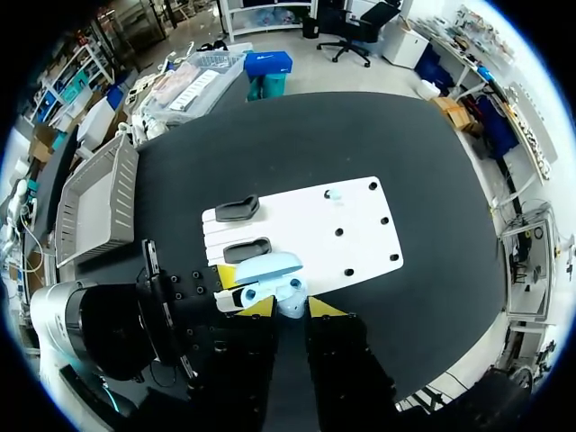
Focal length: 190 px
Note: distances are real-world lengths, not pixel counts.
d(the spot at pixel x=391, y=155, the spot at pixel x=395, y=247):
18.5 cm
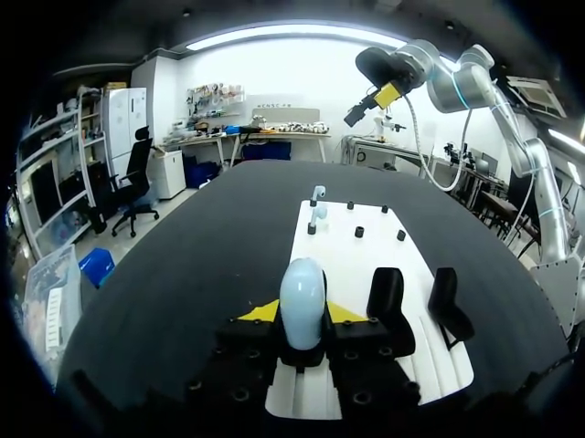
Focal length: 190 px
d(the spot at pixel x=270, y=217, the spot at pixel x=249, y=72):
328.7 cm
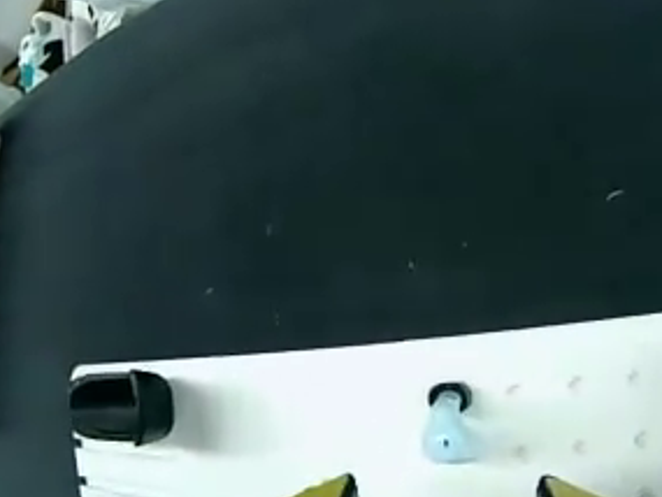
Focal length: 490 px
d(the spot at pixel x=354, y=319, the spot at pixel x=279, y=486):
7.0 cm
